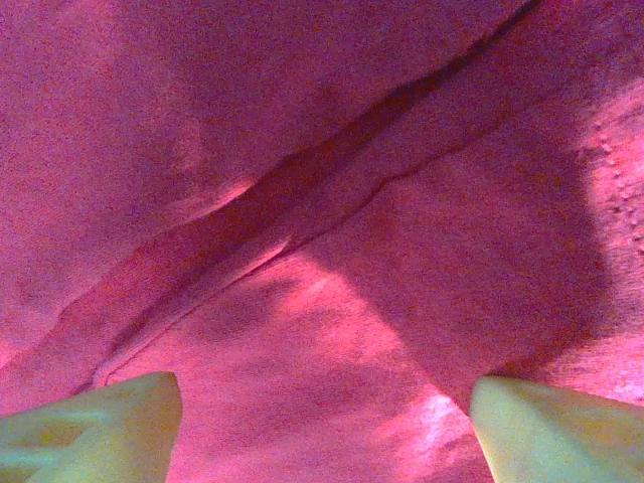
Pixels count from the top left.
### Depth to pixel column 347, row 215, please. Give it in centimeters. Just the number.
7.9

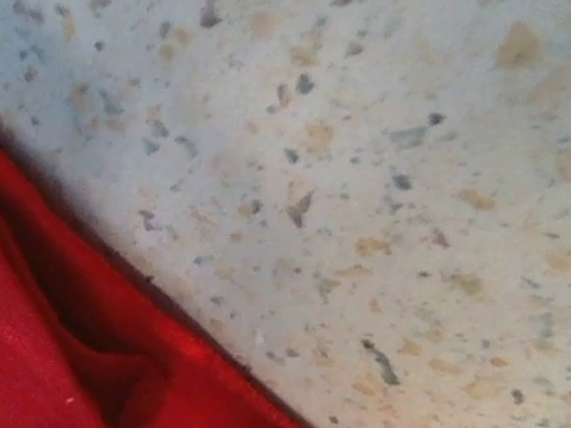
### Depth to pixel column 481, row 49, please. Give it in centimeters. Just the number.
6.2

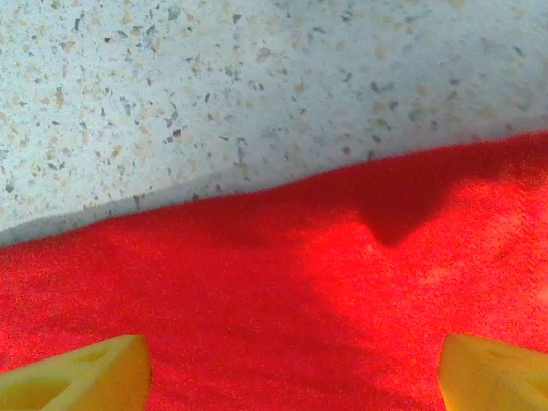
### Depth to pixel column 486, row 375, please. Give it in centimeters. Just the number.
7.1

